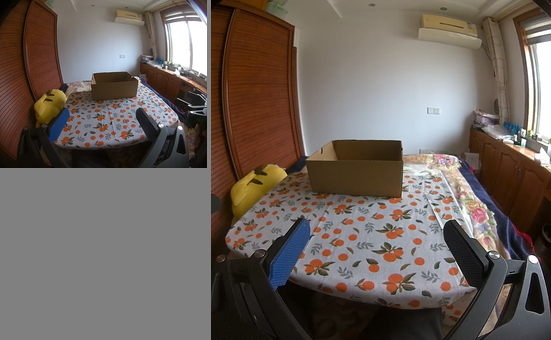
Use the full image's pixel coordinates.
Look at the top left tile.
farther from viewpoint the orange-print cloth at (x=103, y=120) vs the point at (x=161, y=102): point at (x=161, y=102)
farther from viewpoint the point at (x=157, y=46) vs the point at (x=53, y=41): point at (x=157, y=46)
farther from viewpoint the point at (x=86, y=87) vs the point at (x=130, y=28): point at (x=130, y=28)
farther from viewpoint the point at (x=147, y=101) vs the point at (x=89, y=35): point at (x=89, y=35)
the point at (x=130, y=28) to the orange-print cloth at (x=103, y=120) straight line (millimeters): 2507
